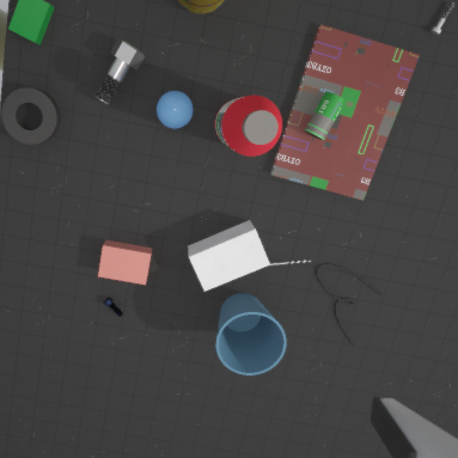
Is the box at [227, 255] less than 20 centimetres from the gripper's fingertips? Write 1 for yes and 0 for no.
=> 0
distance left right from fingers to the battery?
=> 16.4 centimetres right
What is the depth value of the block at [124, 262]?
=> Approximately 55.7 centimetres
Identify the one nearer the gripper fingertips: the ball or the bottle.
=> The bottle
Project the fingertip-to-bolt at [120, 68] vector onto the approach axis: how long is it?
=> Approximately 42.1 centimetres
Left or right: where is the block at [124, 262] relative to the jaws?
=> Left
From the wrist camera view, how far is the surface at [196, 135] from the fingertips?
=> Approximately 45.0 centimetres
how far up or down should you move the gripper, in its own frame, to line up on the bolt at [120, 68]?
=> 13.1 centimetres up
